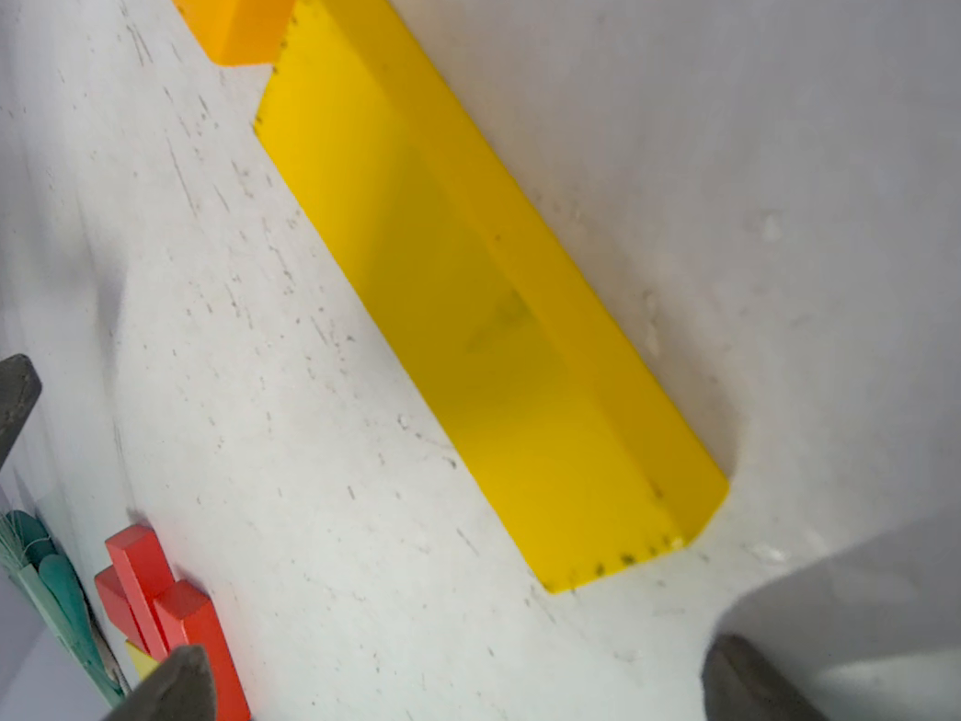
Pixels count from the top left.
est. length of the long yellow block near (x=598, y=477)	9 centimeters
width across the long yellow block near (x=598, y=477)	3 centimeters
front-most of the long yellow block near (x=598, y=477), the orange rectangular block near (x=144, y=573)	the long yellow block
